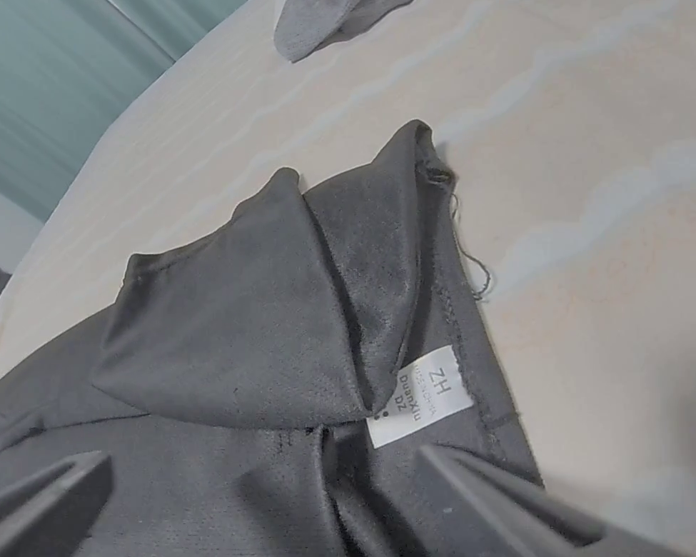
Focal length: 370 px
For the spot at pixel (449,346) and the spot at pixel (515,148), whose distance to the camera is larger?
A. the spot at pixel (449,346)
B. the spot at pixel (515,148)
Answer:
B.
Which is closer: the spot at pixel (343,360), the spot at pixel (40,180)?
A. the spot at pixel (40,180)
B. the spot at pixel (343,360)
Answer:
B.
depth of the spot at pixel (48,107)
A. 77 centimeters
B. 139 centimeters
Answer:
B.
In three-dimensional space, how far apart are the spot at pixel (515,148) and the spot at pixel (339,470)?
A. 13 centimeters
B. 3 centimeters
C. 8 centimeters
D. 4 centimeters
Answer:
A.
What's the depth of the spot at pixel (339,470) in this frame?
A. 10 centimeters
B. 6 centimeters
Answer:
A.
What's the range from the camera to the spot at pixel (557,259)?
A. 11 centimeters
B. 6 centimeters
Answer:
A.
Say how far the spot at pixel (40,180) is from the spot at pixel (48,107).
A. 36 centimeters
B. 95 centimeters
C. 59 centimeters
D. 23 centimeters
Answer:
C.
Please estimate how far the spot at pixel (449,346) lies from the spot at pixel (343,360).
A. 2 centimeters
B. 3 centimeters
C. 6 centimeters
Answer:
B.
